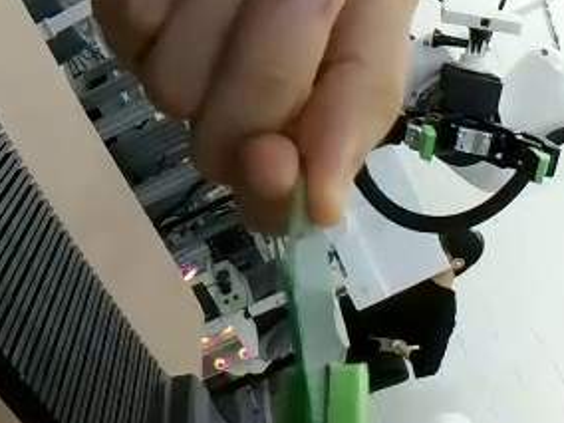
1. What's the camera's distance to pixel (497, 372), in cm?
about 385.5 centimeters
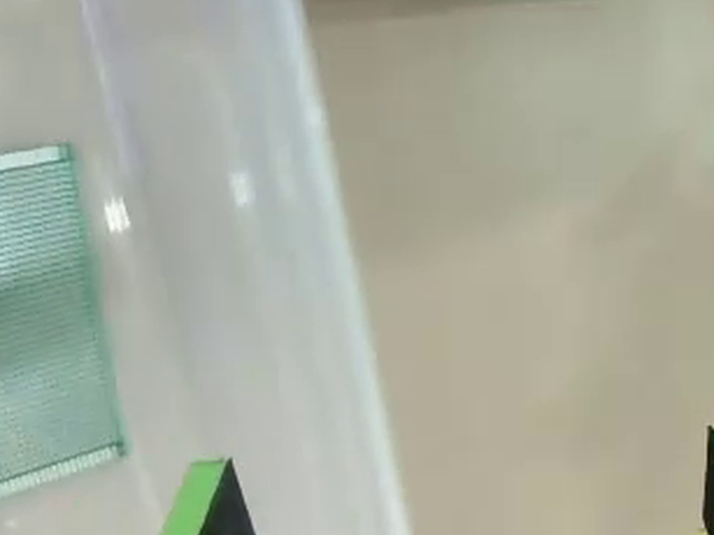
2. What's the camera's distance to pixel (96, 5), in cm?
about 30.3 centimeters
